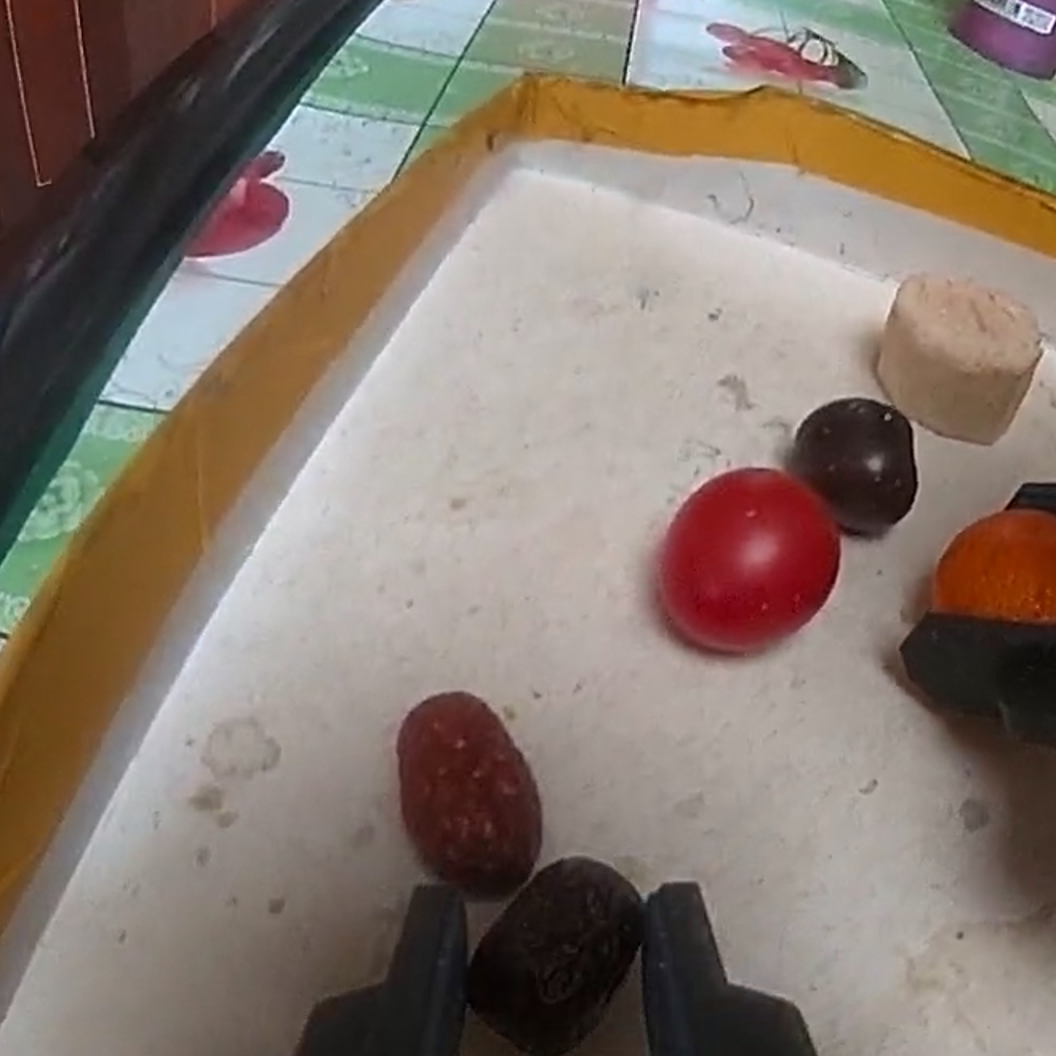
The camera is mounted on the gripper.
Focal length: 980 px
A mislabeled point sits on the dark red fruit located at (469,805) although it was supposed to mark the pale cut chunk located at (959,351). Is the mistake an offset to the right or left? left
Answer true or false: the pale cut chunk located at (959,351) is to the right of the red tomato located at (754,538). true
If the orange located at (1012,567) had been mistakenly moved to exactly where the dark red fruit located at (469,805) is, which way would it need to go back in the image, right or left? right
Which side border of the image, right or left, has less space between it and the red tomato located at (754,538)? right
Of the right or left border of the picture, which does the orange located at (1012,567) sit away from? left
